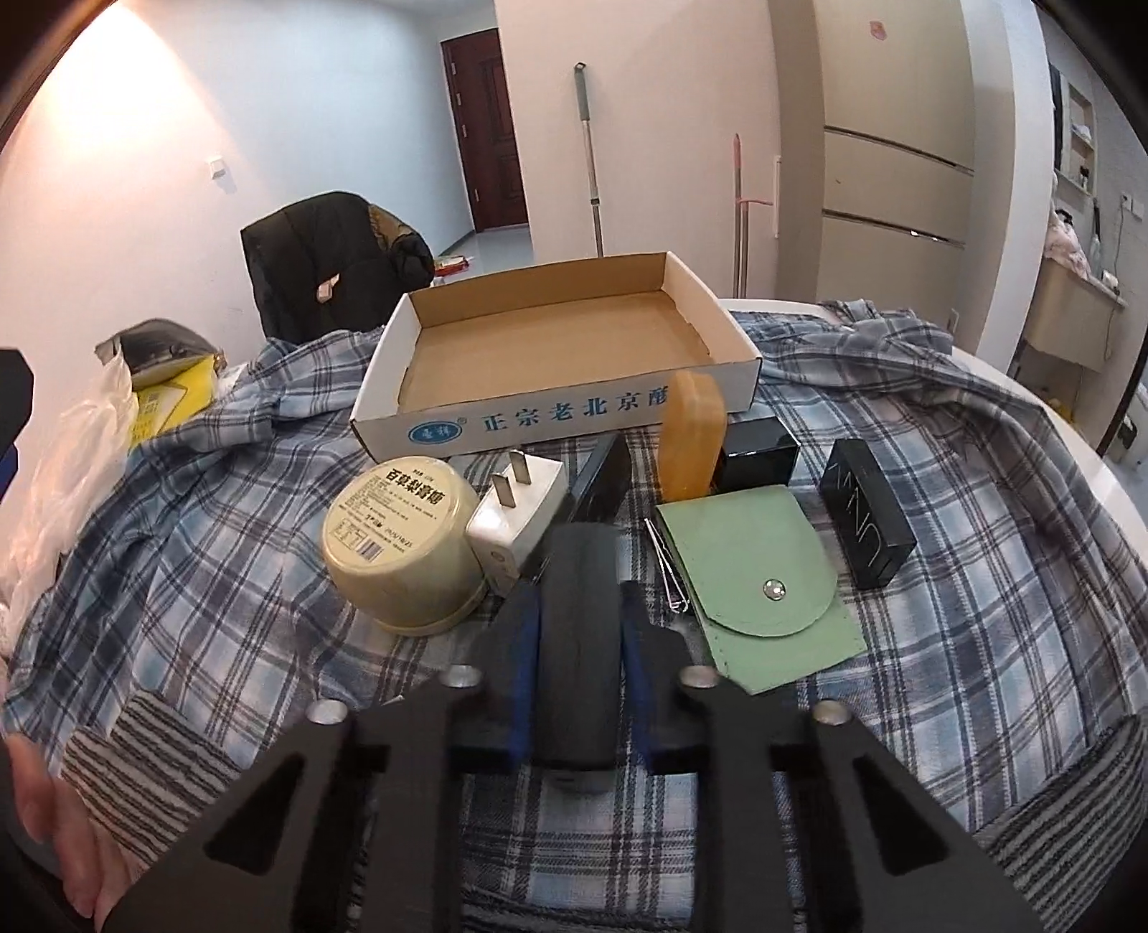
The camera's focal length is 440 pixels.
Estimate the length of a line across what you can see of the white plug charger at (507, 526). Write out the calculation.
Physical size ≈ 5.1 cm
Edge pixels: (485, 572), (542, 458)
Apparent size = sqrt((542 - 485)^2 + (572 - 458)^2) = 127 px
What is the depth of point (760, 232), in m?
1.346
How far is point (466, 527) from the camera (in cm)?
15.9
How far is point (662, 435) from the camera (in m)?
0.213
